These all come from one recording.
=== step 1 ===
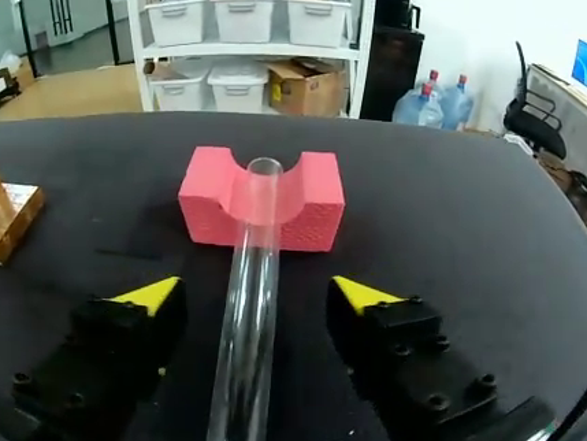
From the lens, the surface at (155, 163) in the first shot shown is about 21 cm away.
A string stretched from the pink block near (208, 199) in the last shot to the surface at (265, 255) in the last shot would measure 4 cm.
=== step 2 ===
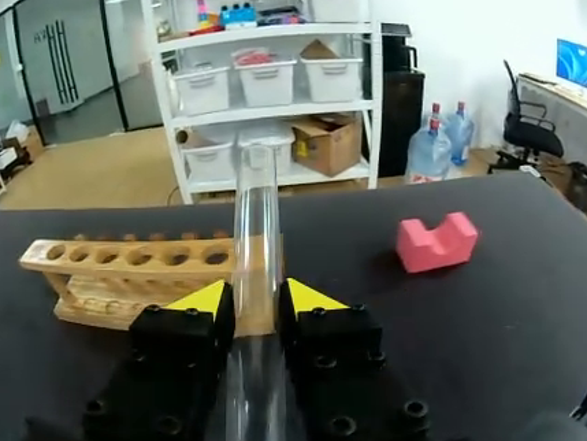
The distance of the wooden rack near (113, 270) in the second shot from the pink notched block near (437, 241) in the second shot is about 30 cm.
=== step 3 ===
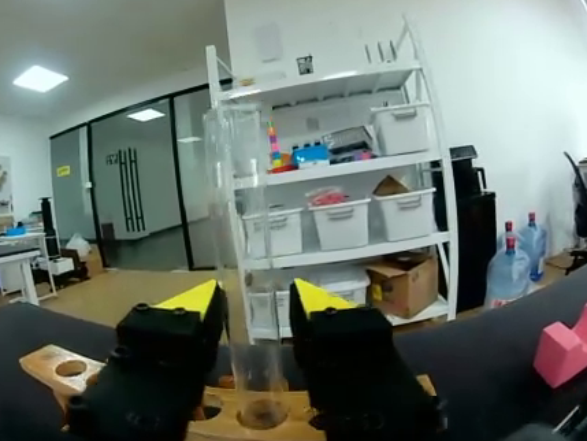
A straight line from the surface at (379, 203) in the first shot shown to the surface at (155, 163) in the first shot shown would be 17 cm long.
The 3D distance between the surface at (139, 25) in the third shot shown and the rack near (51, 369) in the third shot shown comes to 300 cm.
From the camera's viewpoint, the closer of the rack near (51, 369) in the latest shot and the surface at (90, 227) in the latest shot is the rack near (51, 369) in the latest shot.
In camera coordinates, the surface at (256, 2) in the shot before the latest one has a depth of 117 cm.
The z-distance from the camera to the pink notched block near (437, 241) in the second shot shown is 28 cm.
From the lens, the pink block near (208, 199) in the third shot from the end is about 13 cm away.
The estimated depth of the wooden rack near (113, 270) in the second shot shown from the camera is 18 cm.
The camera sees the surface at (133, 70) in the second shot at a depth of 263 cm.
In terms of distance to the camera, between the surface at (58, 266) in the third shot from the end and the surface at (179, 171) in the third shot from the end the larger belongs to the surface at (179, 171) in the third shot from the end.
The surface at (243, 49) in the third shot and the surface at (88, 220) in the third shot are 362 cm apart.
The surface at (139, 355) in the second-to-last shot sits 7 cm from the camera.
